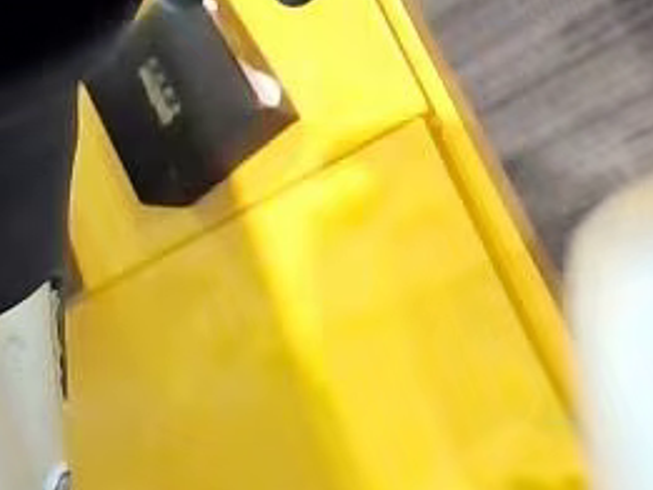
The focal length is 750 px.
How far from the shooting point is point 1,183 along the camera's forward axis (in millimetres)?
52

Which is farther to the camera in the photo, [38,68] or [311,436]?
[311,436]

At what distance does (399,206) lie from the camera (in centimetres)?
41.7

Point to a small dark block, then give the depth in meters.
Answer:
(193, 103), 0.410 meters

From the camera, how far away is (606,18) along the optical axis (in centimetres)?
60.7

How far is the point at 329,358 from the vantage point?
0.428 m

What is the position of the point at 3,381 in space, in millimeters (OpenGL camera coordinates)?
(-26, -11, -59)

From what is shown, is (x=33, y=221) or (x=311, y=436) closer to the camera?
(x=33, y=221)

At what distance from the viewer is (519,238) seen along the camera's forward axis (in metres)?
0.395

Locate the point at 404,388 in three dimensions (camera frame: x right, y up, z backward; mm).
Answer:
(37, -72, -413)

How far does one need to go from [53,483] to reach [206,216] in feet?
1.277

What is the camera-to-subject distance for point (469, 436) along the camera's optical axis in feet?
1.318

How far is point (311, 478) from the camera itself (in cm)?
43.1

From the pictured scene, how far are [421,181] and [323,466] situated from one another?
0.529 feet

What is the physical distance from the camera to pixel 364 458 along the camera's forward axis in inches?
16.57
